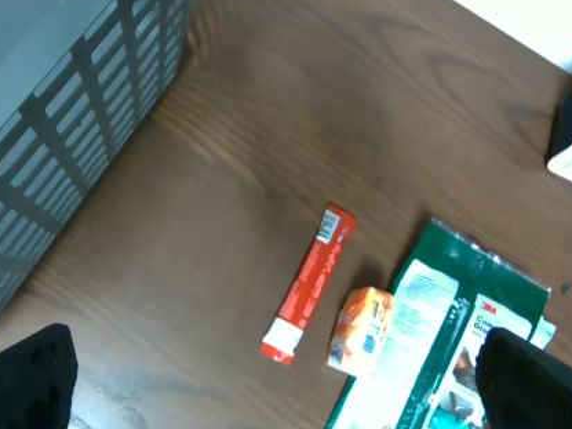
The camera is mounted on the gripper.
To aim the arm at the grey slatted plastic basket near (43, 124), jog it 4.6 in left and 0.2 in up.
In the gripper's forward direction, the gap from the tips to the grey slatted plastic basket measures 5.6 in.
